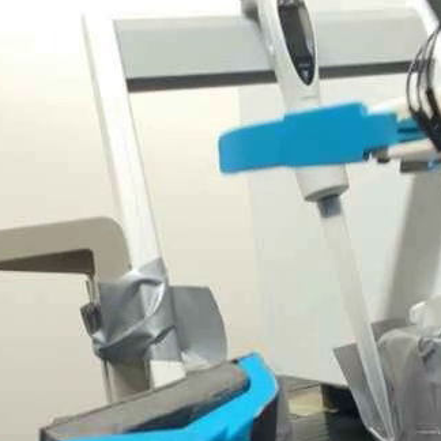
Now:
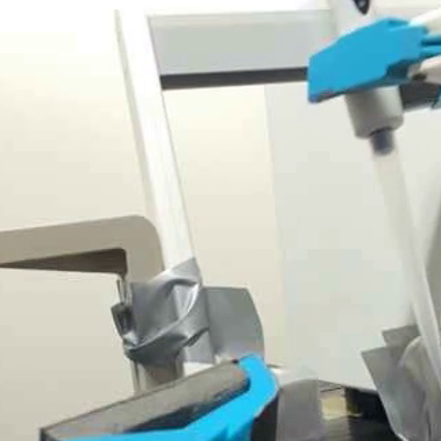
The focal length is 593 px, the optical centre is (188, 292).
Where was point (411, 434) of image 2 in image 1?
[381, 428]
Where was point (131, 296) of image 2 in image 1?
[99, 295]
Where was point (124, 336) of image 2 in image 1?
[93, 336]
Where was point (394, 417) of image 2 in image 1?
[365, 411]
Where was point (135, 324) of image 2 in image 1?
[103, 323]
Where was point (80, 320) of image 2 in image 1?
[63, 322]
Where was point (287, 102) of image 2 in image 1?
[260, 103]
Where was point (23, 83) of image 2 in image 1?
[2, 85]
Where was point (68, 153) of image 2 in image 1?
[48, 154]
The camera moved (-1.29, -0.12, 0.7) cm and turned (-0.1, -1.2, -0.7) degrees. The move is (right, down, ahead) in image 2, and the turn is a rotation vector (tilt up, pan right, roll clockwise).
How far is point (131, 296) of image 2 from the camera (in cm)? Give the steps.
Same point in image 1: (99, 295)
Lens distortion: small
With the camera's turn undone = (99, 295) rotated by (0.1, 1.2, 0.7) degrees = (112, 293)
Parallax in x = 112 - 131 = -19 px
Pixels from centre = 112 - 188 = -76 px
Depth = (focal length * move right - pixels from centre * move ahead) / parallax = (593 * (-1.29) - (-76) * 0.7) / (-19) = (-764.97 - (-53.2)) / (-19) = -711.77 / (-19) = 37.5 cm
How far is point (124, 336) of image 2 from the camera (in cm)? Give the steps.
Same point in image 1: (93, 336)
Lens distortion: small
With the camera's turn undone = (93, 336) rotated by (0.1, 1.2, 0.7) degrees = (105, 334)
Parallax in x = 105 - 124 = -19 px
Pixels from centre = 105 - 188 = -83 px
Depth = (focal length * move right - pixels from centre * move ahead) / parallax = (593 * (-1.29) - (-83) * 0.7) / (-19) = (-764.97 - (-58.1)) / (-19) = -706.87 / (-19) = 37.2 cm
